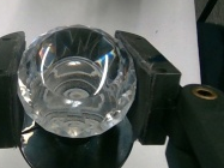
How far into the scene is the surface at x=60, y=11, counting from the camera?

22.2 centimeters

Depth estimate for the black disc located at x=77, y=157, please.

10.3 centimeters

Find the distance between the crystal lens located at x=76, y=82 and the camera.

9.7 centimeters

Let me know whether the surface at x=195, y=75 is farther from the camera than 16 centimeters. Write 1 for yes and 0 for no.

1

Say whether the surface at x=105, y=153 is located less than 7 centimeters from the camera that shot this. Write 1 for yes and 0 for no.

0

